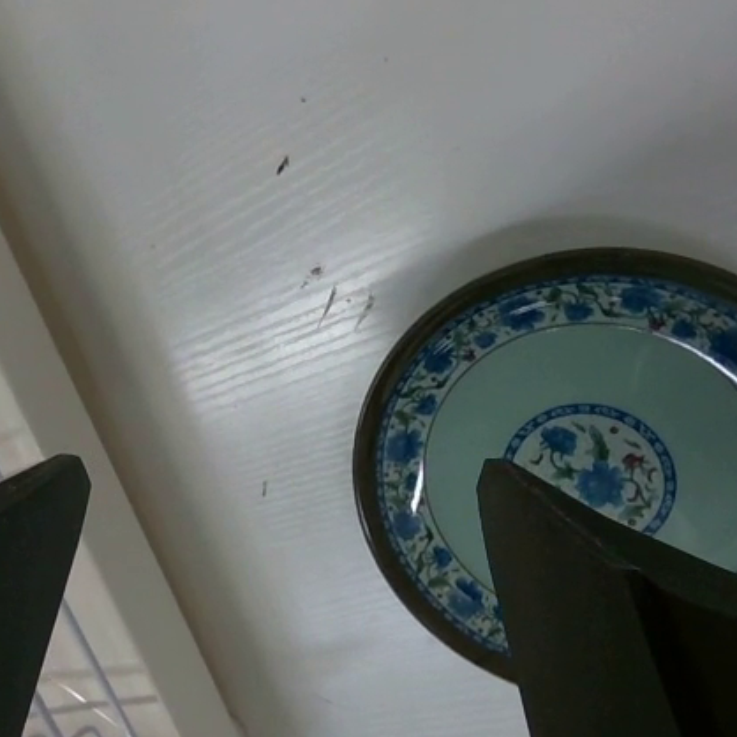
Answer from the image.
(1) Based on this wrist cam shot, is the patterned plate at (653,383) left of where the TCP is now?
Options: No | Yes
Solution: No
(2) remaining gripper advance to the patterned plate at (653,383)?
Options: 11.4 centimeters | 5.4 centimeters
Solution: 5.4 centimeters
